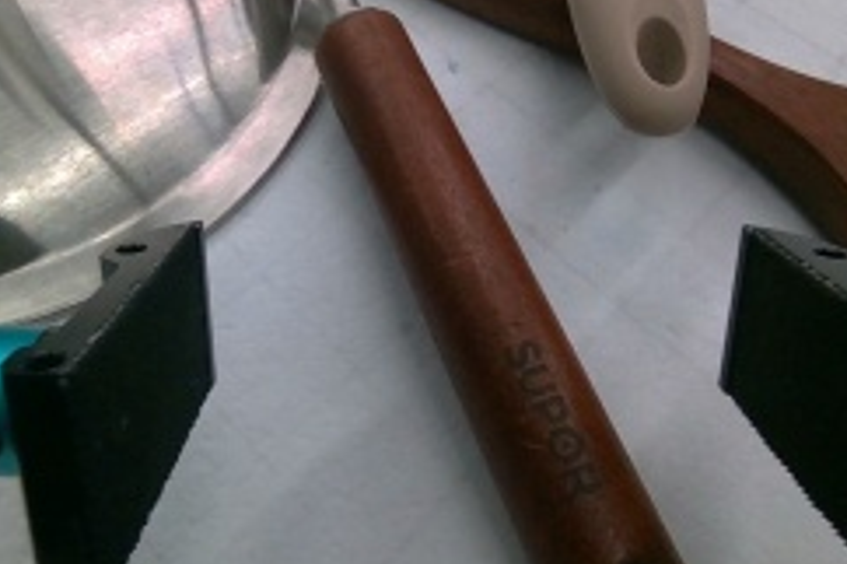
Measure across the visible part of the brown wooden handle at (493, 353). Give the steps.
Actual span ≈ 1.7 cm
Endpoints: (452, 374), (555, 322)
Apparent span = √((555 - 452)² + (374 - 322)²) = 115 px
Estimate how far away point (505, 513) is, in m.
0.113
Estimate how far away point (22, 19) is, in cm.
15.4
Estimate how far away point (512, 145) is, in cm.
14.6
